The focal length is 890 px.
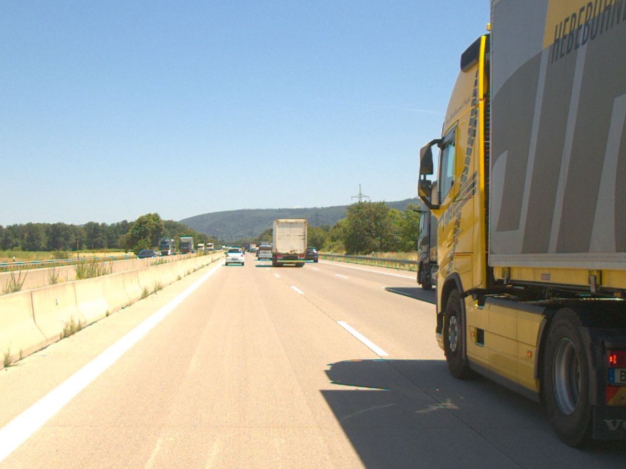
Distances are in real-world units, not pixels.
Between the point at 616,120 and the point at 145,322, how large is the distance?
12770mm

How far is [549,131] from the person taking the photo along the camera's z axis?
7.69 meters

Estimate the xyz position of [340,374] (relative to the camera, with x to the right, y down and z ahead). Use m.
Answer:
(0.32, 1.62, 10.73)

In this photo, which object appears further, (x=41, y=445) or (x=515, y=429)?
(x=515, y=429)

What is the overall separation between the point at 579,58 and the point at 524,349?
268 centimetres

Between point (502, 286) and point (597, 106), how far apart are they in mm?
2776

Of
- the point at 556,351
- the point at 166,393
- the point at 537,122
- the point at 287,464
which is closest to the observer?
the point at 287,464

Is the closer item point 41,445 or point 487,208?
point 41,445

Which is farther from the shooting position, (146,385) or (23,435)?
(146,385)

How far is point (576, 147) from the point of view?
712 cm

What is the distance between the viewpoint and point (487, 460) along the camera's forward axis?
6.56m

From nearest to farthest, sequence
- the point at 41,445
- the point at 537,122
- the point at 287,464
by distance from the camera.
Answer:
the point at 287,464
the point at 41,445
the point at 537,122

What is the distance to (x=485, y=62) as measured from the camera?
991 cm

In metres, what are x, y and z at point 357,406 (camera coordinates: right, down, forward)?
(0.43, 1.61, 8.70)

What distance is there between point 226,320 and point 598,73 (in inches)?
510

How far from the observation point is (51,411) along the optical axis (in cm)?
817

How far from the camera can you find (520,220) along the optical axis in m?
8.57

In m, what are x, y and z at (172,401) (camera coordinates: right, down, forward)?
(-1.41, 1.59, 8.78)

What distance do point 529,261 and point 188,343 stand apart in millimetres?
7263

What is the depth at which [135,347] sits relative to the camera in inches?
528

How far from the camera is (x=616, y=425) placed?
6347 mm

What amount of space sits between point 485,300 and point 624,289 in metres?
3.38

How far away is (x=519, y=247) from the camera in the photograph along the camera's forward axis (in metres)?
8.57
